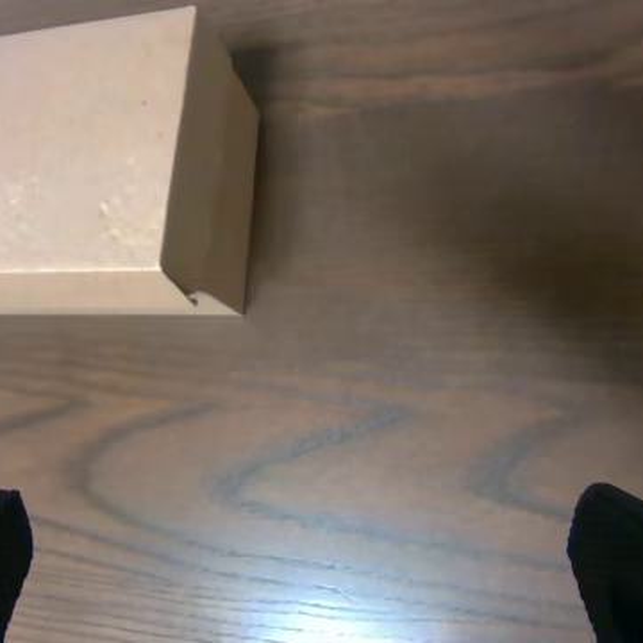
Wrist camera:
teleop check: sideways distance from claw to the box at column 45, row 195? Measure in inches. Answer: left 4.5 inches
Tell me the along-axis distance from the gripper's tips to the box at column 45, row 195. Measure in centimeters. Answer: about 19.2 centimeters
